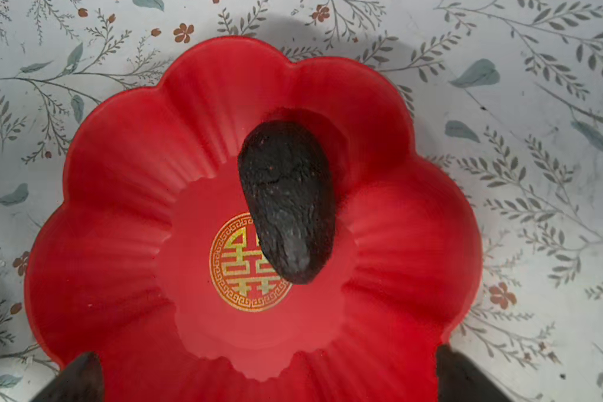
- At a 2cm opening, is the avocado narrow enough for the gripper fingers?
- No
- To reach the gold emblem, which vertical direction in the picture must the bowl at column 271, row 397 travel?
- Up
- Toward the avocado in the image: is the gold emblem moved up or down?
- Up
